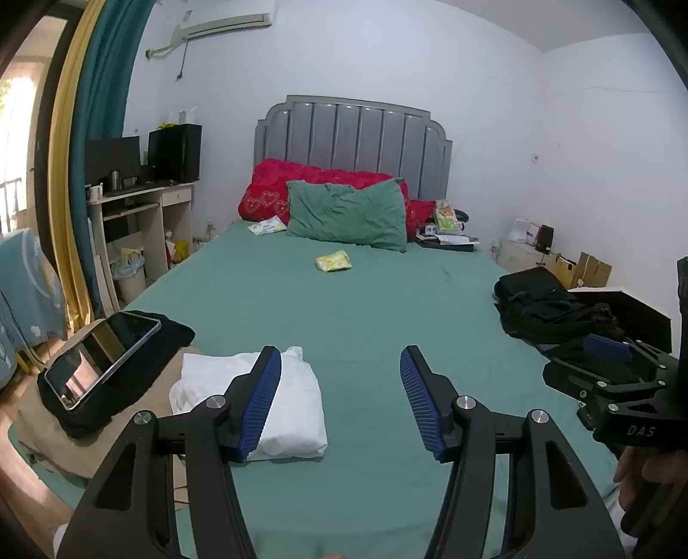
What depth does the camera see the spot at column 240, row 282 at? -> about 800 mm
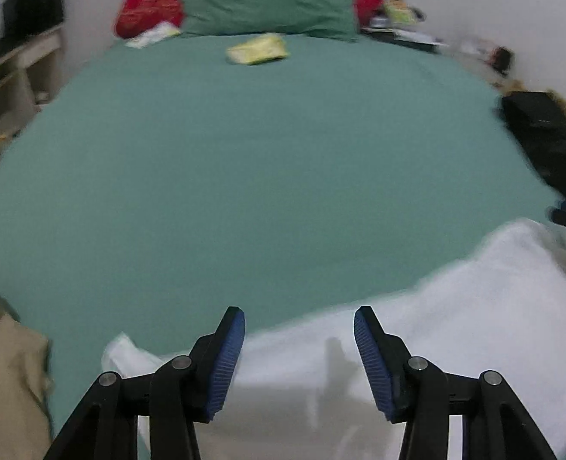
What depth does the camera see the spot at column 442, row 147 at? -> about 330 mm
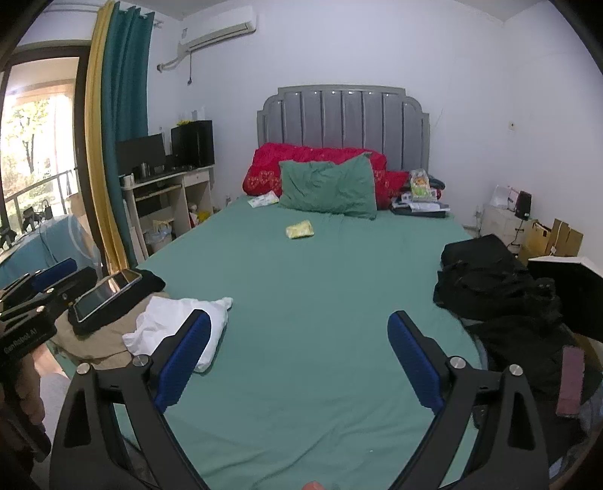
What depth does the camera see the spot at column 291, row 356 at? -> about 449 mm
